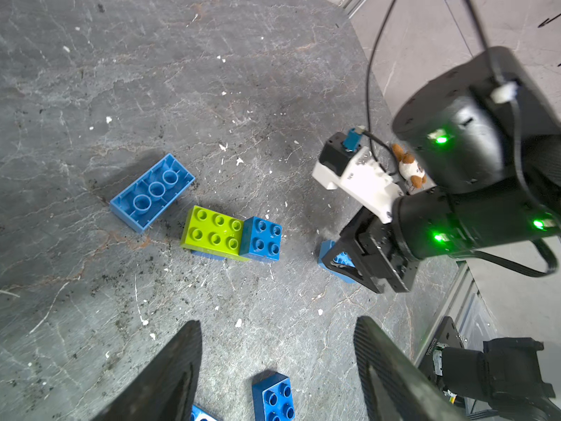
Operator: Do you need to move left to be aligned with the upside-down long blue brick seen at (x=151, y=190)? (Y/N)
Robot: Y
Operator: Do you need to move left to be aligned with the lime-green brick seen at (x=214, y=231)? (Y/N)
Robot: Y
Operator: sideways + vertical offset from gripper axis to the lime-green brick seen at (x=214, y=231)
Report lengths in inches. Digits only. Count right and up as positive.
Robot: (-2.2, -1.0)
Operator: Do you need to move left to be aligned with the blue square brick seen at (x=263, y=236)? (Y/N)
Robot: Y
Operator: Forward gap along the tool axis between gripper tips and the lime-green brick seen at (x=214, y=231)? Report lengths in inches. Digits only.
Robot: 4.3
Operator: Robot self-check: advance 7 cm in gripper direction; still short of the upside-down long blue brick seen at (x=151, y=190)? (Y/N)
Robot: Y
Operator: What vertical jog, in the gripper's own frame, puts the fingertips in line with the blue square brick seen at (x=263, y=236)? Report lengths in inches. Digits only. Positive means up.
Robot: -1.3
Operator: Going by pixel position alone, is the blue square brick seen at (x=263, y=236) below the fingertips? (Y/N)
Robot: N
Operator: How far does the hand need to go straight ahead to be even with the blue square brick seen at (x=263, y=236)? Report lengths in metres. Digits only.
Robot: 0.111
